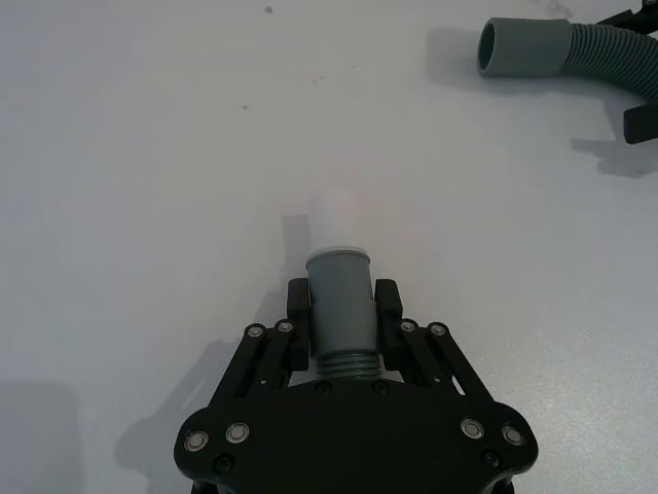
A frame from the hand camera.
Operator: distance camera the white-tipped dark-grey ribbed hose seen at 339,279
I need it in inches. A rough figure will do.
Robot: 6 in
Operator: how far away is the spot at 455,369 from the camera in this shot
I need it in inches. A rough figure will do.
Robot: 5 in
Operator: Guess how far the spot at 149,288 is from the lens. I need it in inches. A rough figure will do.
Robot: 7 in
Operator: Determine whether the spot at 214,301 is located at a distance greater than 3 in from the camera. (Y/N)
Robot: Y
